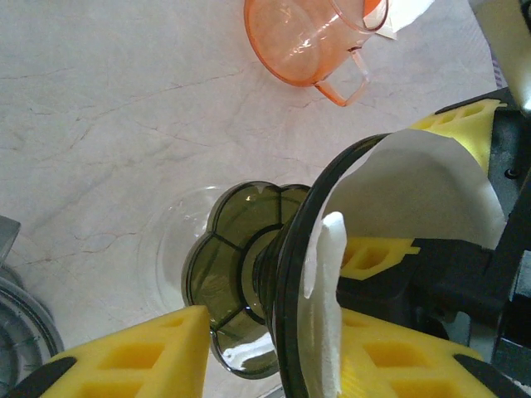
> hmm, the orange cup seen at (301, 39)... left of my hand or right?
Right for the orange cup seen at (301, 39).
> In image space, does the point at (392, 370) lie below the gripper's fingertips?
Yes.
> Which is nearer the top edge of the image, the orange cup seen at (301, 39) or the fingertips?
The orange cup seen at (301, 39) is nearer the top of the image than the fingertips.
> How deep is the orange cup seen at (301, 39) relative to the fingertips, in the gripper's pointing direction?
About 0.285 m, forward only.
